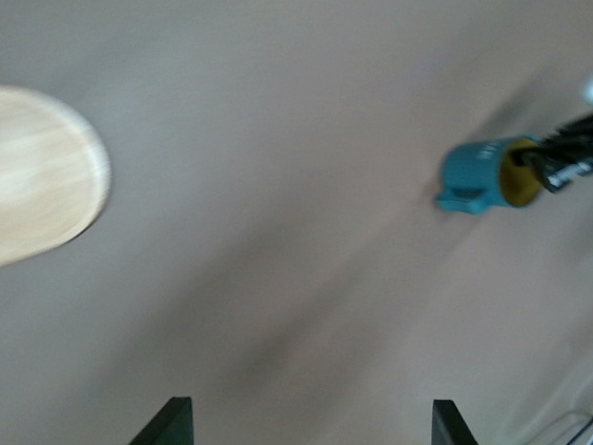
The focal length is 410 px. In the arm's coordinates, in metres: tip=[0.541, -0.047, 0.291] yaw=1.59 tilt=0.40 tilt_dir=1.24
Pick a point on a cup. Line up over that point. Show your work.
Cup: pixel (477, 177)
Spot straight below the gripper: (227, 256)
Offset right in the picture: about 0.269 m
Offset up in the picture: about 0.075 m
Picture right, in the arm's axes = (cos(yaw), sin(yaw)) = (cos(1.59), sin(1.59)) = (-0.019, 1.000)
Picture up, in the arm's axes = (-sin(yaw), cos(yaw)) = (-1.000, -0.019)
Move = offset right * picture right + offset up * picture up = 0.269 * (-0.019, 1.000) + 0.075 * (-1.000, -0.019) = (-0.080, 0.268) m
Target = tip + move = (0.541, -0.047) + (-0.080, 0.268) = (0.461, 0.221) m
Distance to move = sqrt((-0.080)^2 + 0.268^2) = 0.280 m
Lined up to begin with (within 0.02 m)? 0.280 >= 0.02, so no
